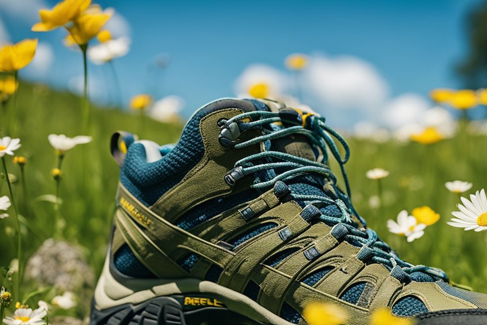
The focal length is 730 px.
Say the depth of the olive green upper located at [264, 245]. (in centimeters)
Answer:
42.6
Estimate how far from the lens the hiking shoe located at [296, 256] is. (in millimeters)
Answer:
421
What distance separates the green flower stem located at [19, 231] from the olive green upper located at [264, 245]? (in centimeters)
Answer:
15.1
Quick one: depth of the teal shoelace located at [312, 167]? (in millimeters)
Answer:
447
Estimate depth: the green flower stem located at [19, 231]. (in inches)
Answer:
17.5
